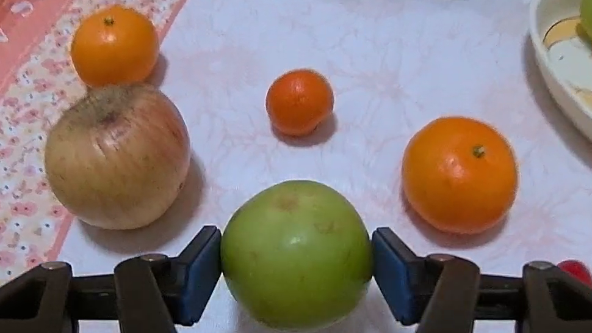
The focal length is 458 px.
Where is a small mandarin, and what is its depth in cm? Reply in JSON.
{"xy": [299, 102], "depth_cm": 24.0}
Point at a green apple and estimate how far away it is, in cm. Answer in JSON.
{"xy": [296, 253], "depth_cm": 12.0}
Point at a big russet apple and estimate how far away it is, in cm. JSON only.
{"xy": [118, 155], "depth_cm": 18.3}
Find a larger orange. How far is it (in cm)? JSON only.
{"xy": [459, 173], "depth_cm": 19.4}
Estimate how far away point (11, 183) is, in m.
0.24
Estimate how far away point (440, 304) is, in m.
0.08
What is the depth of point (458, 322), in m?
0.07
